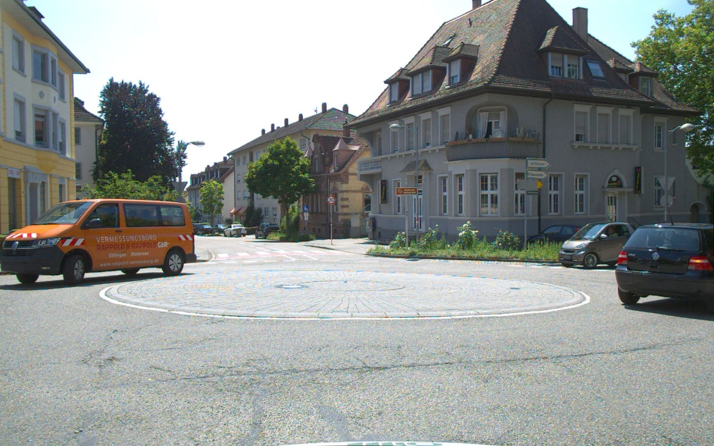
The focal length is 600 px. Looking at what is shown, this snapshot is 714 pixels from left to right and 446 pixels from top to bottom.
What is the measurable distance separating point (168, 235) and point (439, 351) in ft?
36.8

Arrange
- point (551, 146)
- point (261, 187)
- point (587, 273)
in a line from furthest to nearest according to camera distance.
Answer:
point (261, 187) → point (551, 146) → point (587, 273)

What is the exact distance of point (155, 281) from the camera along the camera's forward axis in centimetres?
1383

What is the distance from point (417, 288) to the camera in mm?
12991

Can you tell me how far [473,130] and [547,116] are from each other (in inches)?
164

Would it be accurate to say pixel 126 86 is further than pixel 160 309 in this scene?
Yes

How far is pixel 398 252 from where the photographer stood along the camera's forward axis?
85.5 ft

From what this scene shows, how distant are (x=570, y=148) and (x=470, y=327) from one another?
28.9m

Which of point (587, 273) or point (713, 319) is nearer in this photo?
point (713, 319)

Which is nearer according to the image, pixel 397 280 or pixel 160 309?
pixel 160 309

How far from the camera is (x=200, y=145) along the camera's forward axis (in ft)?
107

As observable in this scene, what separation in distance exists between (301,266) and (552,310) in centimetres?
1187

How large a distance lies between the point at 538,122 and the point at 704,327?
85.9 ft

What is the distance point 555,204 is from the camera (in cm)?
3430

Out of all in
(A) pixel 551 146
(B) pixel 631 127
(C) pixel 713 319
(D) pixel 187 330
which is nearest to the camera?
(D) pixel 187 330

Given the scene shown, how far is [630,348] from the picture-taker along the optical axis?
22.6 feet

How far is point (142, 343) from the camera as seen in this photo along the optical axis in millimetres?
7045

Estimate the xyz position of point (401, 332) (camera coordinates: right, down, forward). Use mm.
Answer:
(477, 1337, 7432)

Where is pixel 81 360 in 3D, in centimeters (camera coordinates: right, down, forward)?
(-297, 142, 633)

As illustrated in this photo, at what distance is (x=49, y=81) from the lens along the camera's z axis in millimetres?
33940

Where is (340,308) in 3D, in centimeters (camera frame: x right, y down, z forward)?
(-33, 129, 912)

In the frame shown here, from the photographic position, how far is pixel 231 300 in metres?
10.4

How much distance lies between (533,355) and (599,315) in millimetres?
3342
